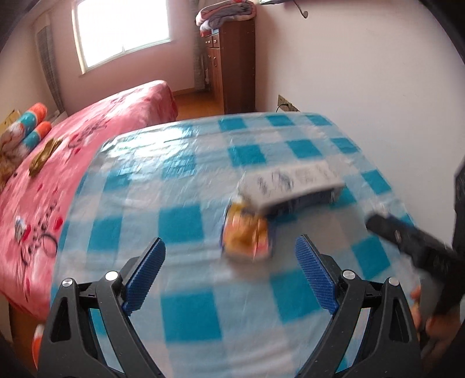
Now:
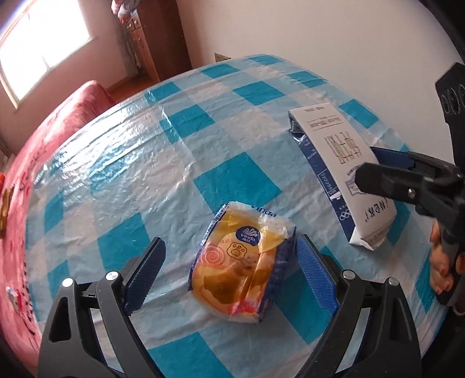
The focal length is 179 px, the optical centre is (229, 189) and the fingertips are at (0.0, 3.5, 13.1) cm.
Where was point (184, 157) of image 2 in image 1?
[240, 178]
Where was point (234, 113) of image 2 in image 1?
[282, 159]
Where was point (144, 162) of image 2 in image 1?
[211, 173]
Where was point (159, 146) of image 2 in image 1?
[224, 165]
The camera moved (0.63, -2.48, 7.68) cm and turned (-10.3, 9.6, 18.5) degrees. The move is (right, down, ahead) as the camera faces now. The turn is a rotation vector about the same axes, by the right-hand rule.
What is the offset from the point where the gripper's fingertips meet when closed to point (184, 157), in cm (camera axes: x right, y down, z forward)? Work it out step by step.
Match in image 1: (240, 178)
Lens distortion: too large to triangulate
Estimated depth ≈ 17.3 cm
Right of the camera ≈ -4.6 cm
Down from the camera ≈ -3.3 cm
From the fingertips = (right, down, depth) - fingertips = (-4.6, -3.3, 17.3) - (0.0, 3.5, 13.1) = (-4.6, -6.8, 4.2) cm
If I closed now, would that point be between the fingertips? no
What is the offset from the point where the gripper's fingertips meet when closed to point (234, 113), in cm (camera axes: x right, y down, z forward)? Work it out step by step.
Match in image 1: (282, 159)
Lens distortion: small
Without the rotation = (282, 159) rotated by (10.3, -9.6, -18.5) degrees = (235, 115)
Disparity in y = 115 - 113 = 2 px, too small to triangulate
Estimated depth ≈ 20.3 cm
Right of the camera ≈ 0.6 cm
Down from the camera ≈ -9.3 cm
From the fingertips = (right, down, depth) - fingertips = (0.6, -9.3, 20.3) - (0.0, 3.5, 13.1) = (0.6, -12.8, 7.2) cm
If I closed now, would that point be between the fingertips? no
